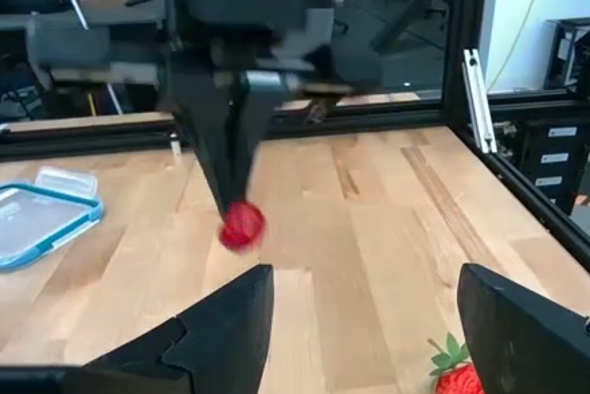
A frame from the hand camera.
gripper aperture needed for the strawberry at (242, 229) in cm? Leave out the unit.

2.0

